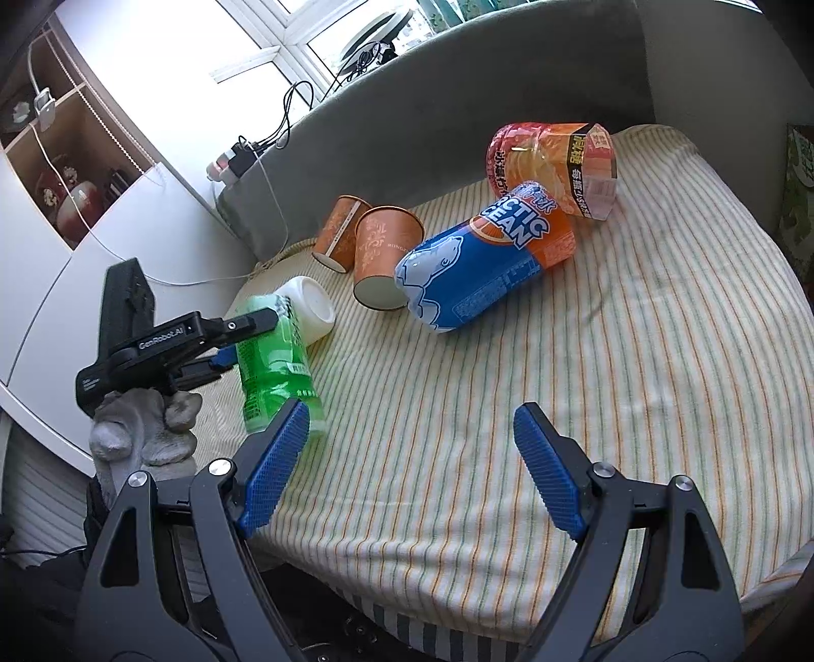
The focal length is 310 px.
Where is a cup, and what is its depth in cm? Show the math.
Location: (388, 233)
Endpoints: (386, 310), (391, 206)
Size in pixels = √((391 - 386)² + (310 - 206)²) = 104 px
Actual size ≈ 10.2 cm
Depth = focal length × actual size / size in pixels = 310 × 10.2 / 104 = 30.4 cm
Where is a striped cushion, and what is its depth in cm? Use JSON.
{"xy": [665, 348], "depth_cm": 13.3}
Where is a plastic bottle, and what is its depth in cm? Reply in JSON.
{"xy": [275, 373], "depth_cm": 21.1}
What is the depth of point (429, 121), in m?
0.36
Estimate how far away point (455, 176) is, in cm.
41.7
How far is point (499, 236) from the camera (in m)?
0.19
